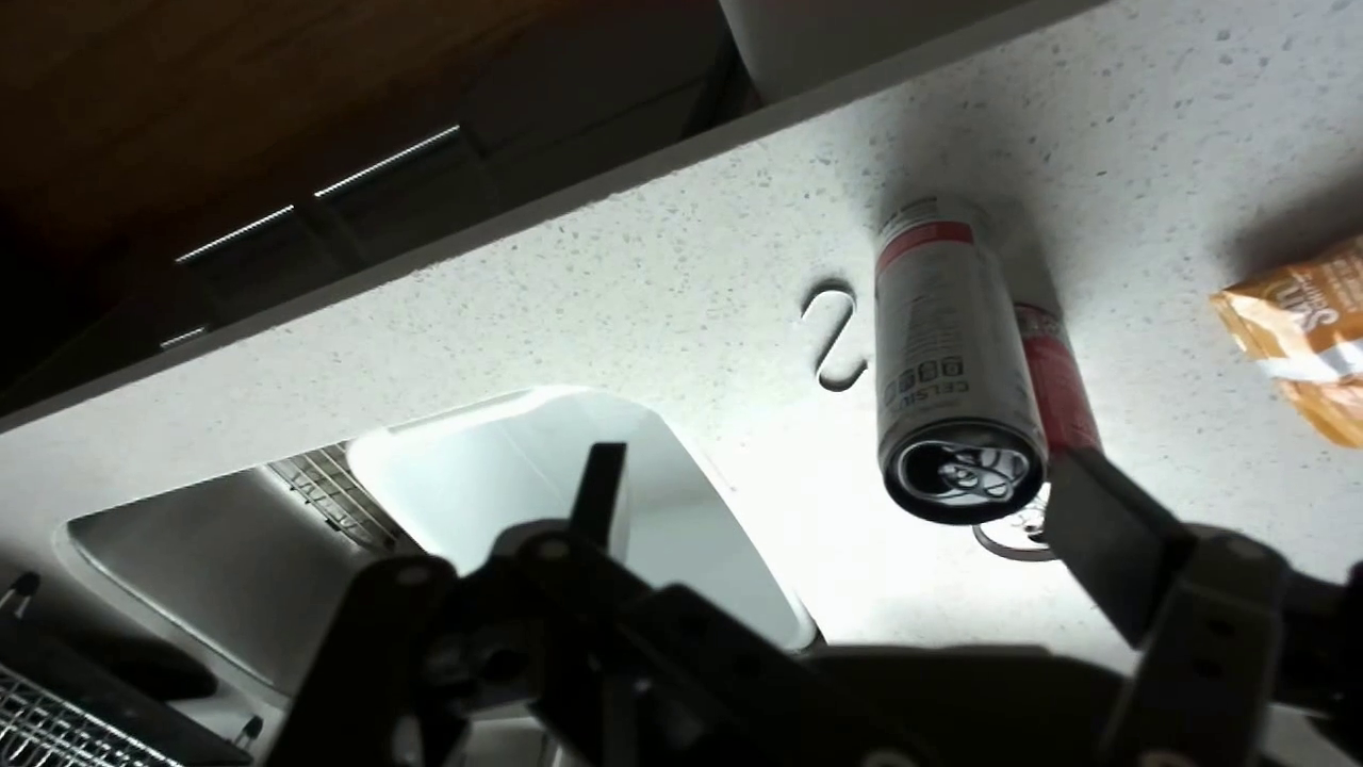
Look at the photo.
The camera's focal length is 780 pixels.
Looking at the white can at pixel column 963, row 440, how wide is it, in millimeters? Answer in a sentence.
The width of the white can at pixel column 963, row 440 is 53 millimeters.
